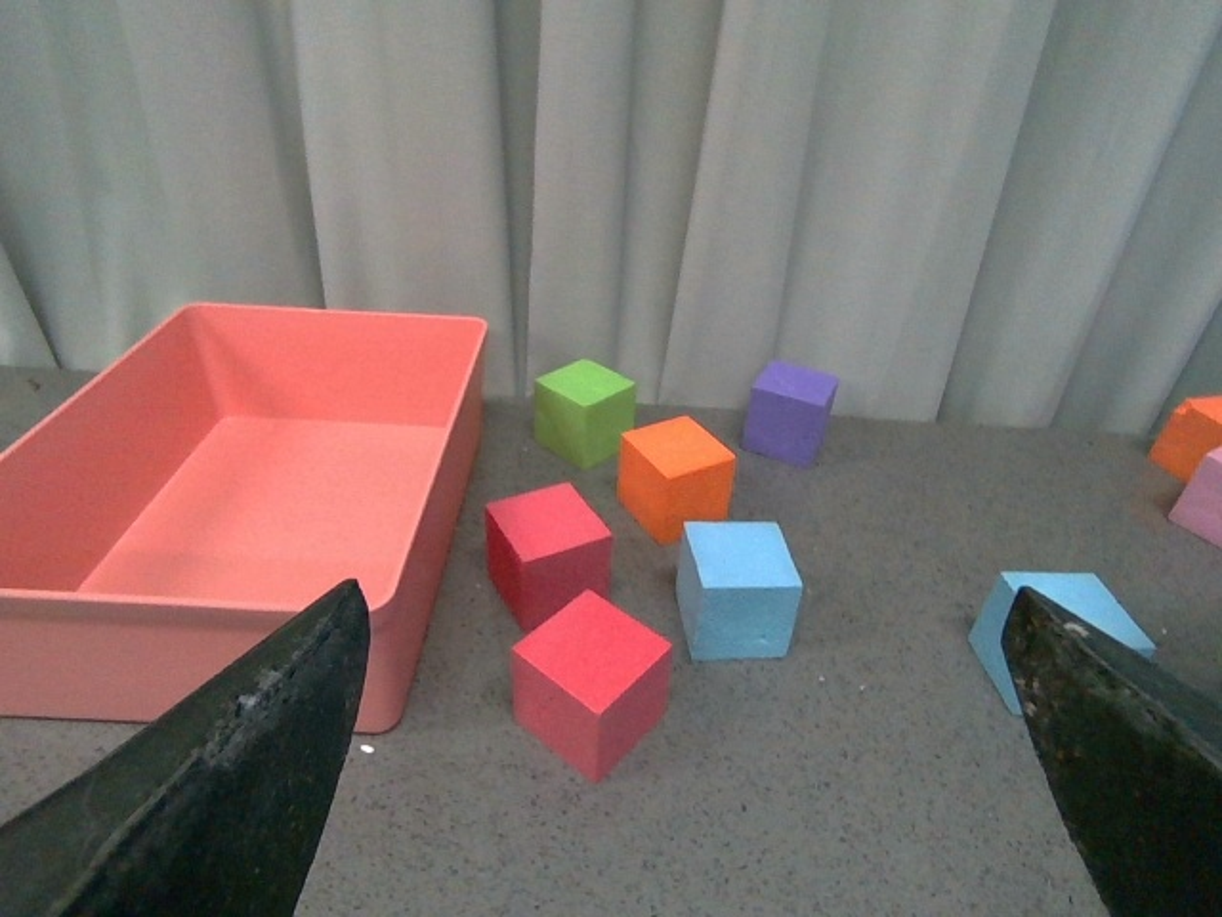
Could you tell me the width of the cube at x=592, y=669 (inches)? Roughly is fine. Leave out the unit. 3
